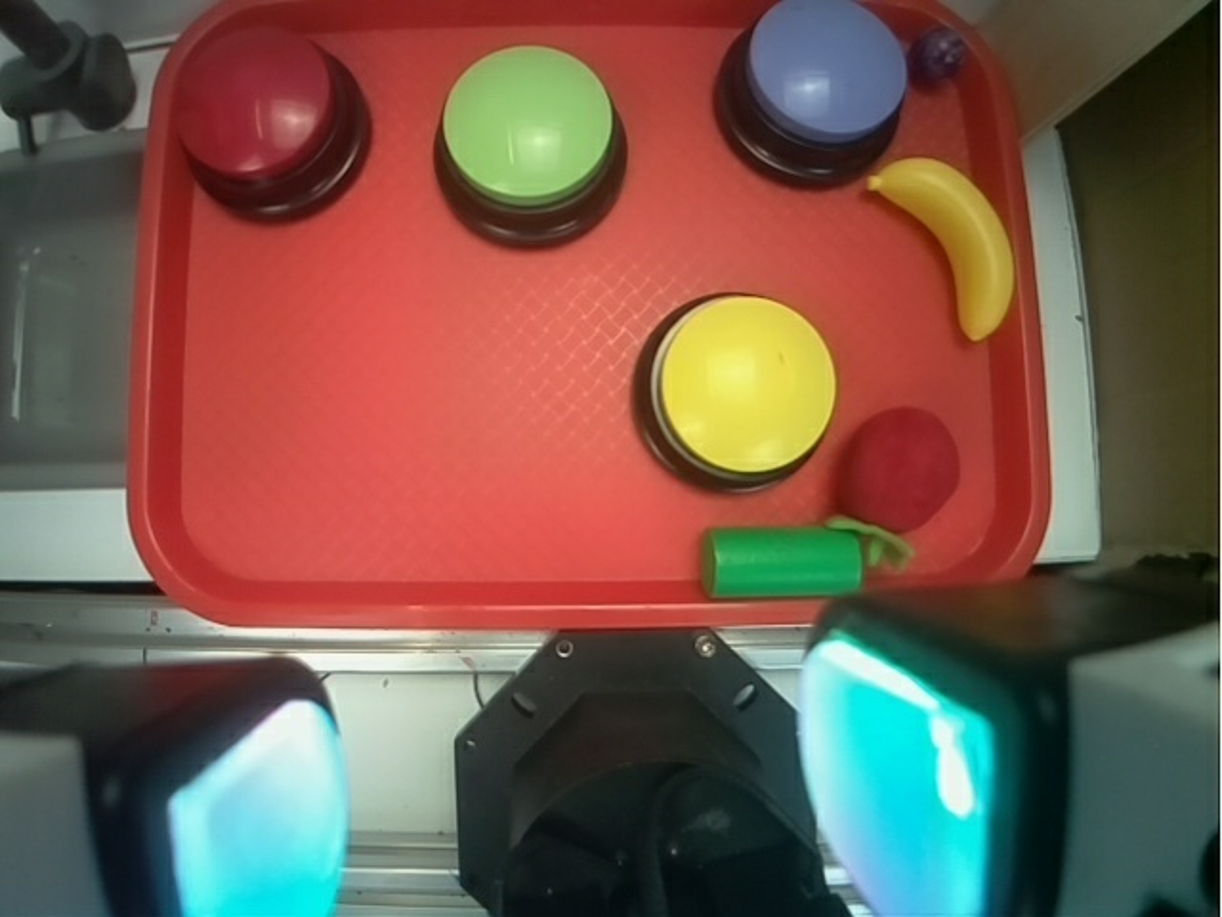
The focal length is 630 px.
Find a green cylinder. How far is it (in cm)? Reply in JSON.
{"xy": [783, 558], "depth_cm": 25.3}
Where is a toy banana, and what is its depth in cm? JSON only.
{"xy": [965, 239], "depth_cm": 27.3}
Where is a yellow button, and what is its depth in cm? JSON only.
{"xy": [743, 377], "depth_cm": 24.4}
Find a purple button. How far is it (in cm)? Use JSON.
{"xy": [823, 65], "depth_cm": 25.4}
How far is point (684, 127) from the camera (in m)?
0.293
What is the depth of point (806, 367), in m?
0.246
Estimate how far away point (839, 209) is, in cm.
29.2
